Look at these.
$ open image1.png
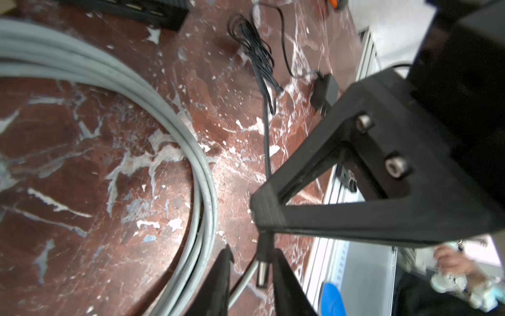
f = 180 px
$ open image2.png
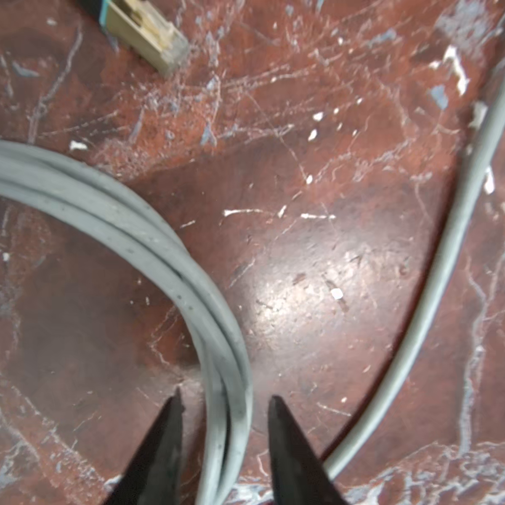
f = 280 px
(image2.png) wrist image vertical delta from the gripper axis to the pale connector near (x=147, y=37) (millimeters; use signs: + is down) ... -103
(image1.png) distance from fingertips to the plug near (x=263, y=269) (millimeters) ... 13
